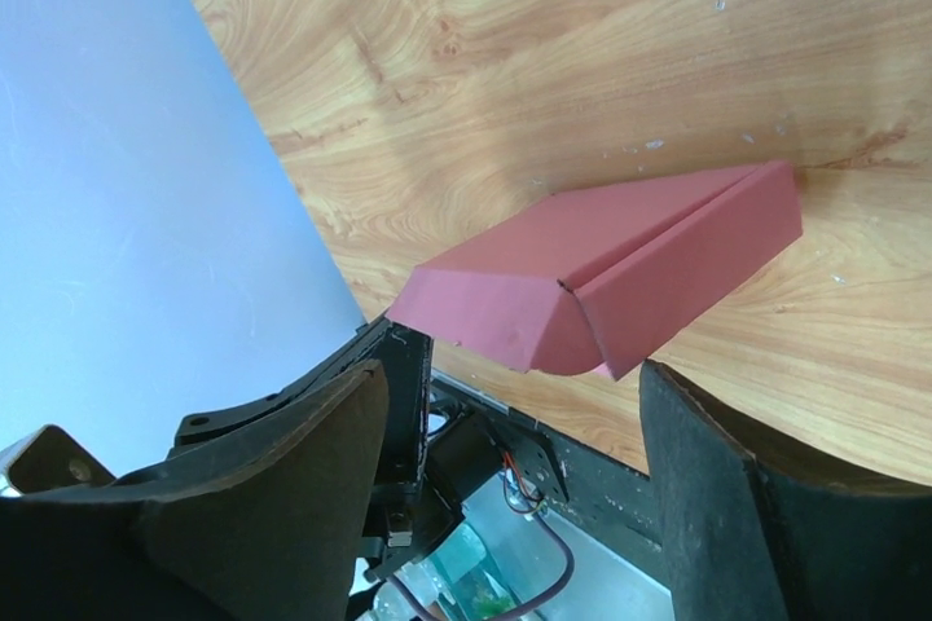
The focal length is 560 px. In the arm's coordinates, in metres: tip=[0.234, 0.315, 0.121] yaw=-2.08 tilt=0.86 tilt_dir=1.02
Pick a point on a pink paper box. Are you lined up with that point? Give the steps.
Pink paper box: at (576, 285)
Where the gripper would land if lowered straight down: (504, 364)
Offset right in the image ≈ 0.007 m
Offset up in the image ≈ 0.023 m
Image right, in the arm's axes = (cos(yaw), sin(yaw)) = (cos(-2.08), sin(-2.08)) = (-0.487, -0.873)
Image up, in the arm's axes = (-sin(yaw), cos(yaw)) = (0.873, -0.487)
Move = offset right * image right + offset up * image up = 0.007 * (-0.487, -0.873) + 0.023 * (0.873, -0.487) = (0.017, -0.017) m
Goal = tip + move = (0.234, 0.315) + (0.017, -0.017) = (0.251, 0.298) m
Distance to move = sqrt(0.017^2 + (-0.017)^2) = 0.024 m
Lined up (within 0.02 m)? 0.024 >= 0.02, so no
